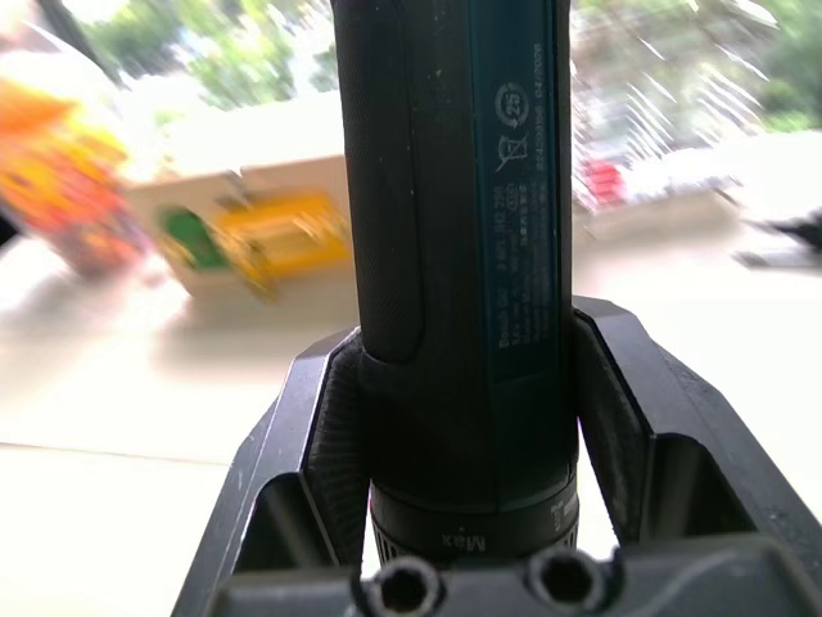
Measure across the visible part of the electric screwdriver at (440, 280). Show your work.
Actual size ≈ 3.1 cm
Edges: (358, 282), (570, 277)
Size in the image = sqrt((570 - 358)^2 + (282 - 277)^2) = 212 px
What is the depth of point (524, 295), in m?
0.070
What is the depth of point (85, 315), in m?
0.433
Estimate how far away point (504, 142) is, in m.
0.065
